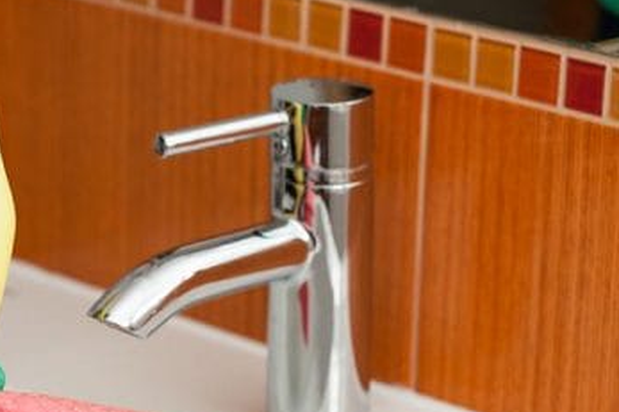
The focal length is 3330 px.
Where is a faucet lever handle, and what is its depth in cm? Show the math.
Location: (220, 132)
Edges: (156, 147), (289, 118)
Apparent size = √((289 - 156)² + (147 - 118)²) = 136 px
True size ≈ 6.0 cm
Depth = focal length × true size / apparent size = 3330 × 6.0 / 136 = 146.9 cm
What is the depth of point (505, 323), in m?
1.538
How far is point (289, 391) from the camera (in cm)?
153.9
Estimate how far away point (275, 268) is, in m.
1.510
